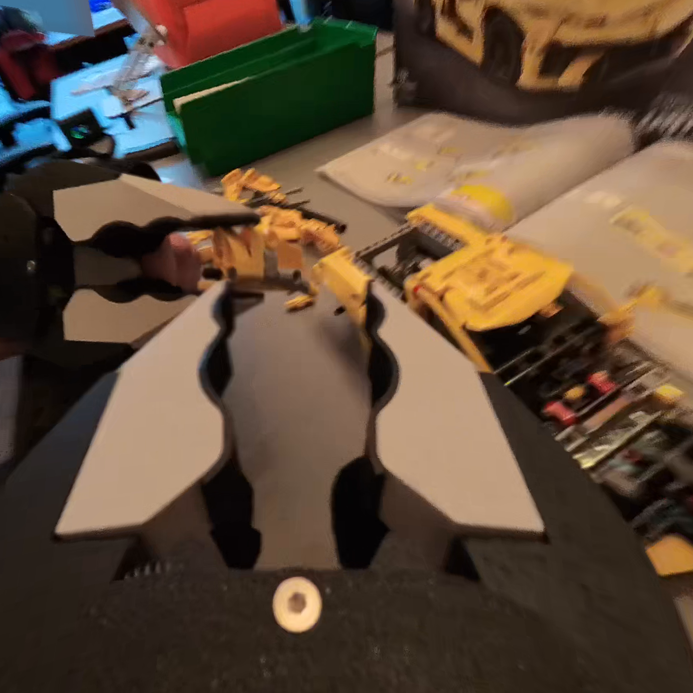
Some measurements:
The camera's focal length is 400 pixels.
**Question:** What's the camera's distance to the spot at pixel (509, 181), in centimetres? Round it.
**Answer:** 35cm

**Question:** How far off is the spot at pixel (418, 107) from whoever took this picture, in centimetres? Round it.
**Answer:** 57cm

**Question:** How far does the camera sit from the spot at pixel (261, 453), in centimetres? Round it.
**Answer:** 25cm

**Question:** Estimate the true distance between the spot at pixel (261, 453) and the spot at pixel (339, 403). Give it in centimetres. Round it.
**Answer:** 6cm

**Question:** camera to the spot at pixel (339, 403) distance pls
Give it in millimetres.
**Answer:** 270mm

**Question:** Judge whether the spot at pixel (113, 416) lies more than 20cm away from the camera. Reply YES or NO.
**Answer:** NO

